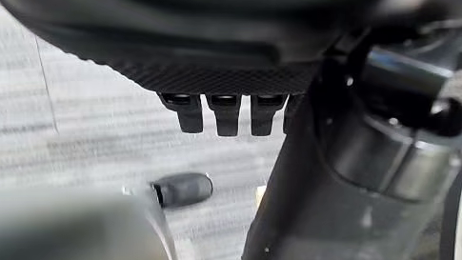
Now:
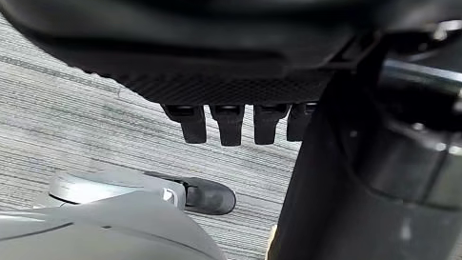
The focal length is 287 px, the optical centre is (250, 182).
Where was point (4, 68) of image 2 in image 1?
out of view
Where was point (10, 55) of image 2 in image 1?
out of view
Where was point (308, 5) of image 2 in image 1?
on the gripper
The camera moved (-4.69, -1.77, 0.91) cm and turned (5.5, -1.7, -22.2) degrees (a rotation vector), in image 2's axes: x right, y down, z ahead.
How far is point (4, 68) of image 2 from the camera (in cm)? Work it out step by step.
Match in image 1: out of view, so can't triangulate
Estimated depth ≈ 50.3 cm
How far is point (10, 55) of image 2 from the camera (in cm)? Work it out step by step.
Match in image 1: out of view, so can't triangulate
Estimated depth ≈ 50.5 cm
